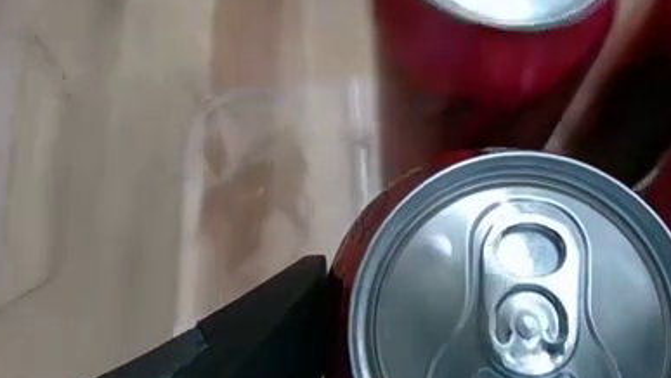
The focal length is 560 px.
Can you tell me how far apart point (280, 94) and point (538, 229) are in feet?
0.649

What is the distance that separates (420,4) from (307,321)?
7.2cm

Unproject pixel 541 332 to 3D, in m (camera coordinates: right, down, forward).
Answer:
(0.029, 0.020, 0.076)

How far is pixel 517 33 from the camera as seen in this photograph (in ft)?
0.380

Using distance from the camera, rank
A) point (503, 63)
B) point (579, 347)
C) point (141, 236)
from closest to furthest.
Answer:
point (579, 347) < point (503, 63) < point (141, 236)

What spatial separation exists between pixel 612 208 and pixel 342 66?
200 millimetres

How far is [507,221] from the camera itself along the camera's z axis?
0.080 m

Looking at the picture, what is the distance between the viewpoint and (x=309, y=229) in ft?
0.783

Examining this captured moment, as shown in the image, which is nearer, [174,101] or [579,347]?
[579,347]

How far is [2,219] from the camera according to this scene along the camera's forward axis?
0.254 metres

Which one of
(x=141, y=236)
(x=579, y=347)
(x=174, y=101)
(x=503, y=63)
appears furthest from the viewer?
(x=174, y=101)

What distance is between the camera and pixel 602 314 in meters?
0.076

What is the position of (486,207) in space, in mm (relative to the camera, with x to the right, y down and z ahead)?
(22, 3, 81)

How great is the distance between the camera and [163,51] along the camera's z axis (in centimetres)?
27.8

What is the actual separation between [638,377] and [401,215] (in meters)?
0.041

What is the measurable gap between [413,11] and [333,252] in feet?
0.422

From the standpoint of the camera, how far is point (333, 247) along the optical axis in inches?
9.23

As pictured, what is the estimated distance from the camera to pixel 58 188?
25.7 centimetres

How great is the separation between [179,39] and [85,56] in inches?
1.66

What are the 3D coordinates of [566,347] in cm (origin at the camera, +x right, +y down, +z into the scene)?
(3.2, 2.2, 7.5)

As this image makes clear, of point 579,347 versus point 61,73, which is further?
point 61,73

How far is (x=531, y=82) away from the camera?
0.123m
